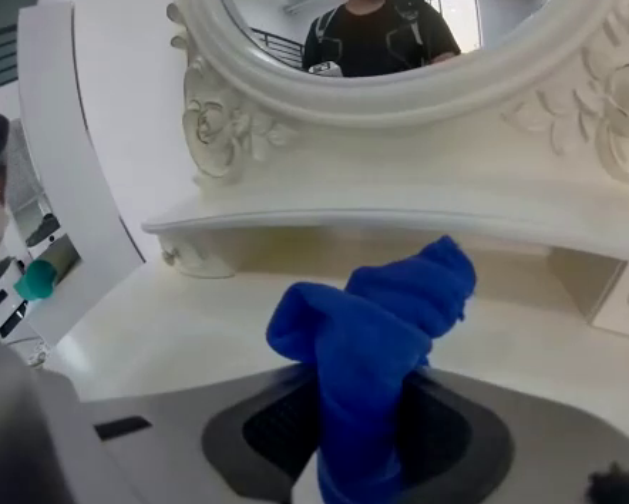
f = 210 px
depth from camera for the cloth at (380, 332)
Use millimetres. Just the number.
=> 83
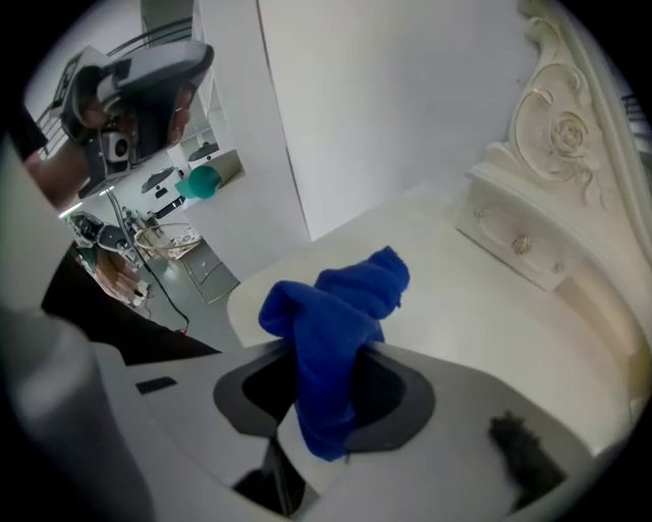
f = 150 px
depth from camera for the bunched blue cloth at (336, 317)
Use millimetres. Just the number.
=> 83
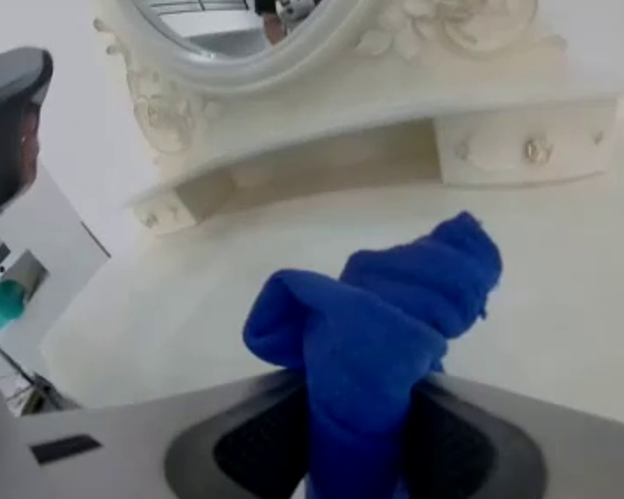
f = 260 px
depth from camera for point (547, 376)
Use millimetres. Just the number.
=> 96
